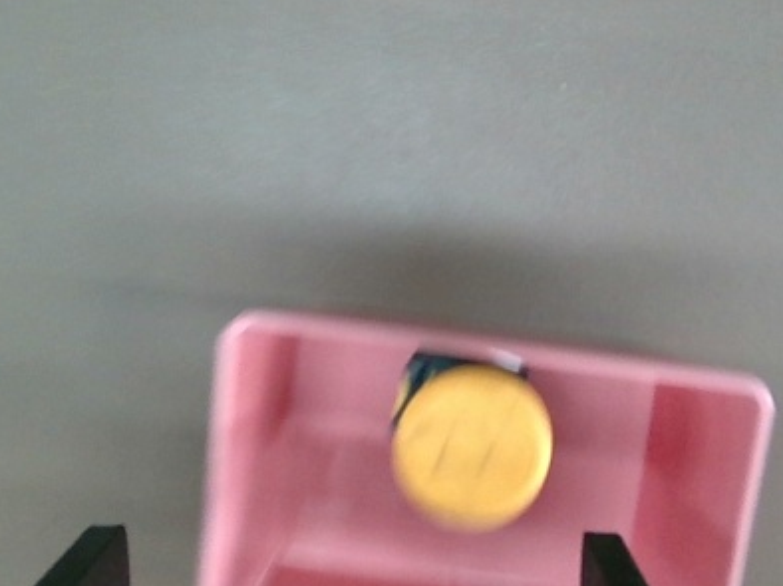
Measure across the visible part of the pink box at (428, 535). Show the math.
True span: about 15.1 cm
Edges: (206, 509), (741, 572)
Span in the image = sqrt((741 - 206)^2 + (572 - 509)^2) = 539 px
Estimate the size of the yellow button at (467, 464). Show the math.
True span: about 4.3 cm
Edges: (452, 527), (492, 367)
Span in the image = sqrt((492 - 452)^2 + (527 - 367)^2) = 165 px
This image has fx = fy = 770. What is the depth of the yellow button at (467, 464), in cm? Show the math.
Depth = focal length * true span / span in the image = 770 * 4.3 / 165 = 20.1 cm
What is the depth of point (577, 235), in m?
0.271
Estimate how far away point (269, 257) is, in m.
0.273
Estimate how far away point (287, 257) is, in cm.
27.3
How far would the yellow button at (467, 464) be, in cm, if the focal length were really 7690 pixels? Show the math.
Depth = focal length * true span / span in the image = 7690 * 4.3 / 165 = 200.4 cm
